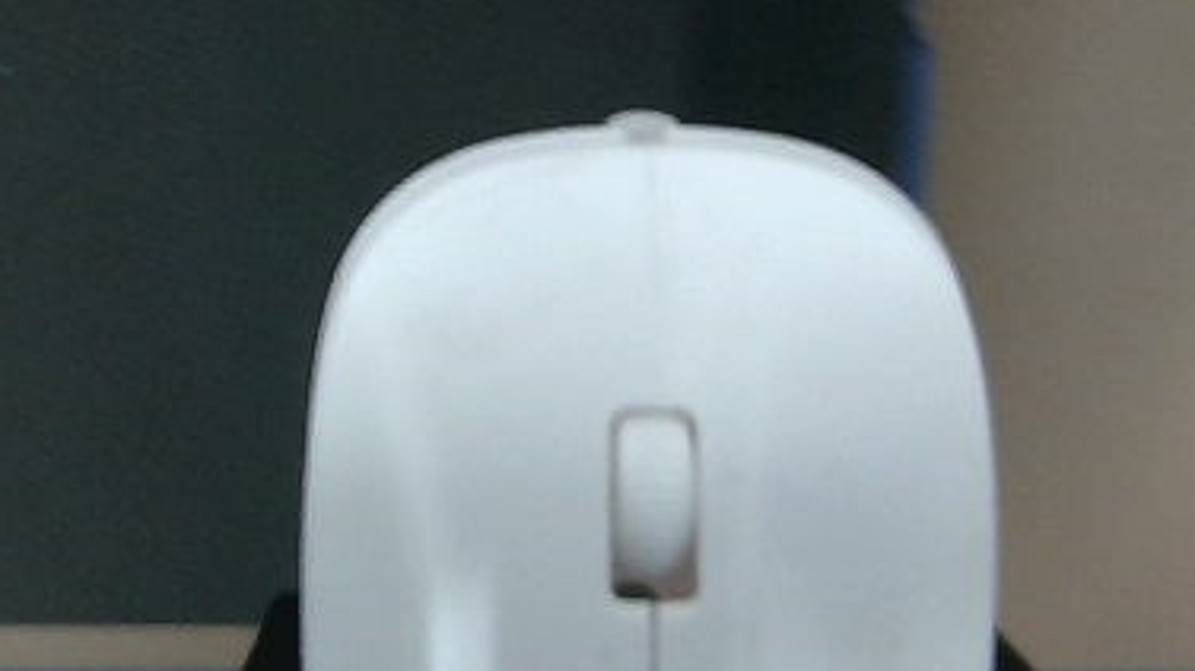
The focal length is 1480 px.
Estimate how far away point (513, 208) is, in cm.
12.7
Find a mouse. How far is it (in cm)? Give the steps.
Pixel: (646, 593)
Edges: (306, 502), (993, 502)
Size in pixels = 993 - 306 = 687 px
Actual size ≈ 6.0 cm
Depth = focal length × actual size / size in pixels = 1480 × 6.0 / 687 = 12.9 cm
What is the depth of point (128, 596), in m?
0.24
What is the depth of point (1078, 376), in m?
0.23
